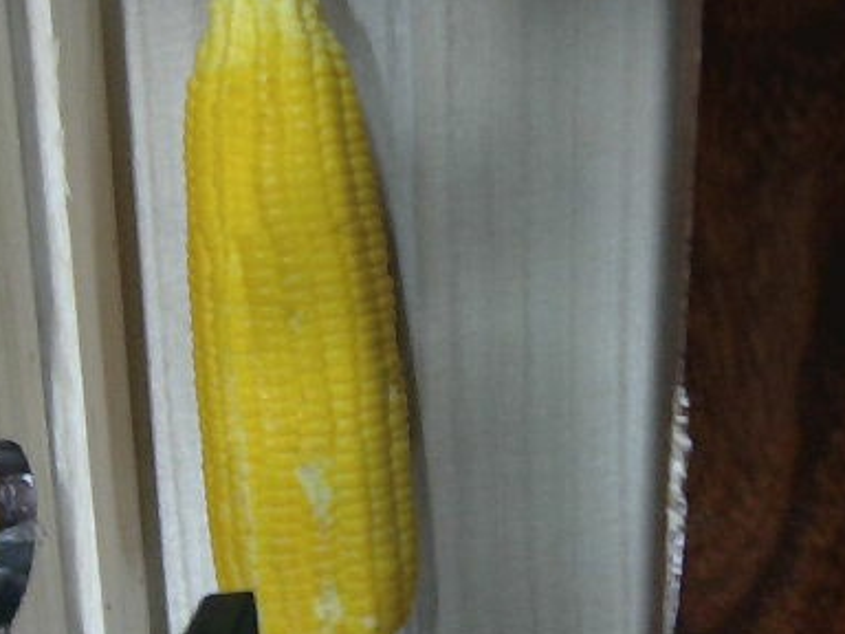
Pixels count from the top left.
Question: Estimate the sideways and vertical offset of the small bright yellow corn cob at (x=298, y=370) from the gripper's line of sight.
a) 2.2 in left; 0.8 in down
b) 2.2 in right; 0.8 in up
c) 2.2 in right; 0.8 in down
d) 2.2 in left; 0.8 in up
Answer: d) 2.2 in left; 0.8 in up

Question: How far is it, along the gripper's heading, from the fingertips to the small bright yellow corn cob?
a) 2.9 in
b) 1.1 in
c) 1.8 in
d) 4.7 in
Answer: a) 2.9 in

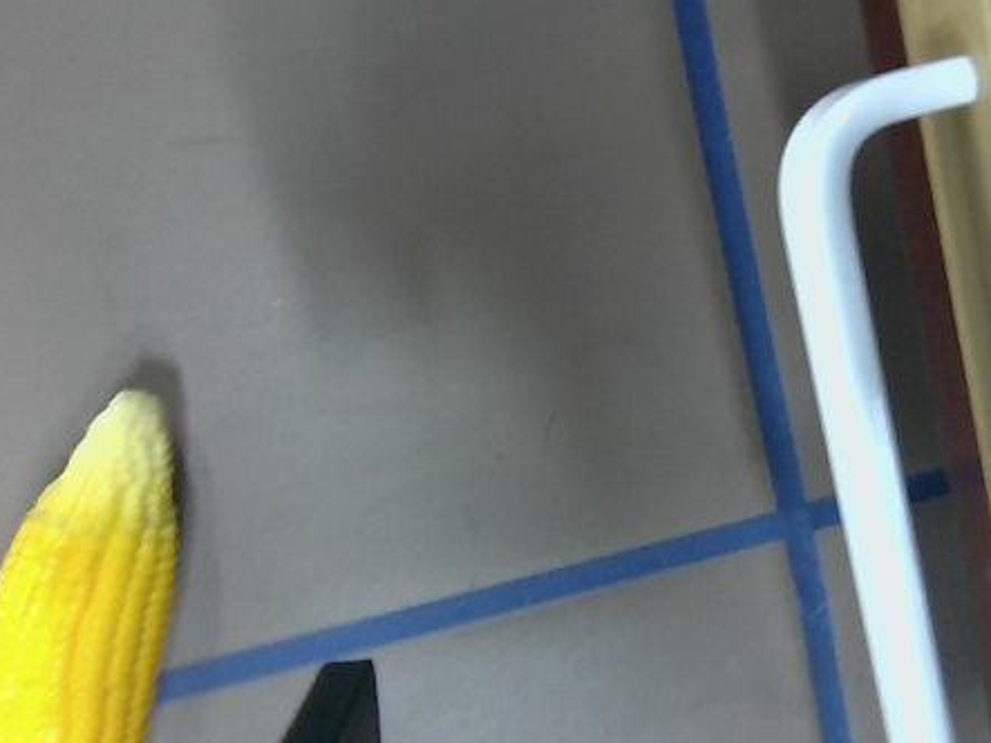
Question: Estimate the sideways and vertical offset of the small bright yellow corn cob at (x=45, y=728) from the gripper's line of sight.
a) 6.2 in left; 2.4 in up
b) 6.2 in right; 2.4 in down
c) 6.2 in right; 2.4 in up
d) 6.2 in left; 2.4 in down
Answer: d) 6.2 in left; 2.4 in down

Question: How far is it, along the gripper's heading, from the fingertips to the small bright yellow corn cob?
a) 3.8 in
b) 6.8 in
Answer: a) 3.8 in

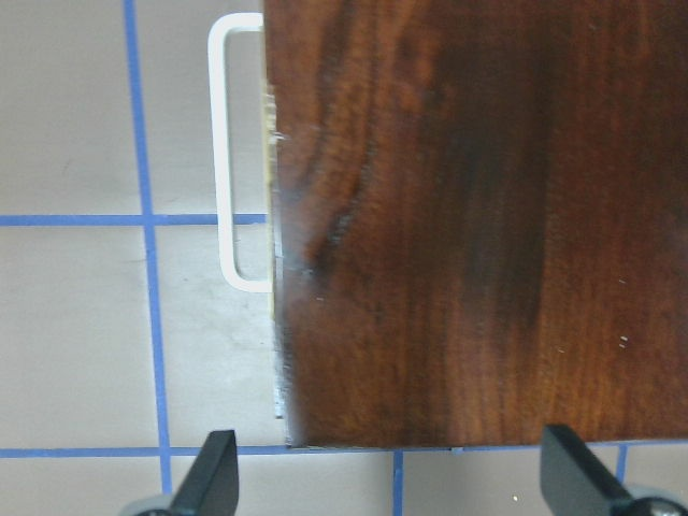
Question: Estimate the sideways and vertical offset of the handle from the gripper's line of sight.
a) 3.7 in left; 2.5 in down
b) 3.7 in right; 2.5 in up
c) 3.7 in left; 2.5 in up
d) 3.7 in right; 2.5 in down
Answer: c) 3.7 in left; 2.5 in up

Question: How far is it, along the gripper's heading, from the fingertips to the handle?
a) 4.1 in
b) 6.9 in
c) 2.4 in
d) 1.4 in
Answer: b) 6.9 in

